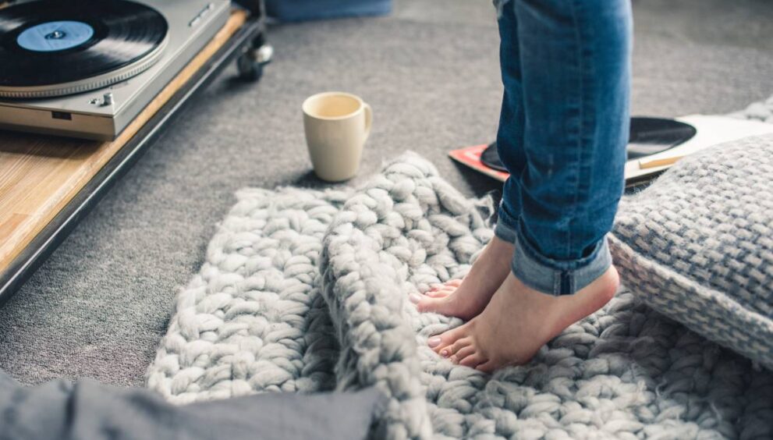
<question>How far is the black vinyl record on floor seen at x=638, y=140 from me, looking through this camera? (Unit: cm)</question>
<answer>150.0cm</answer>
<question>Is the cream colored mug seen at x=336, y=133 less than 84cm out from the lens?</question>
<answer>No</answer>
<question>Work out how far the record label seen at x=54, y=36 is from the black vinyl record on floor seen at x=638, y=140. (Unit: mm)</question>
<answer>773mm</answer>
